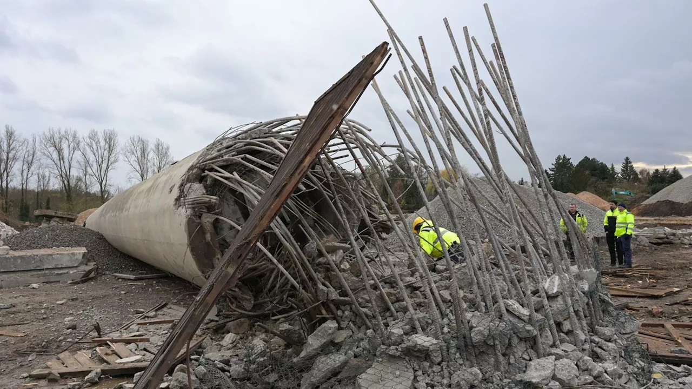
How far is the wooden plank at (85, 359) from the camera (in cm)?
465.2
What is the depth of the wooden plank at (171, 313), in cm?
642.2
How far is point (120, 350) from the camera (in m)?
4.836
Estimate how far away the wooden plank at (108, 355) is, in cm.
474.2
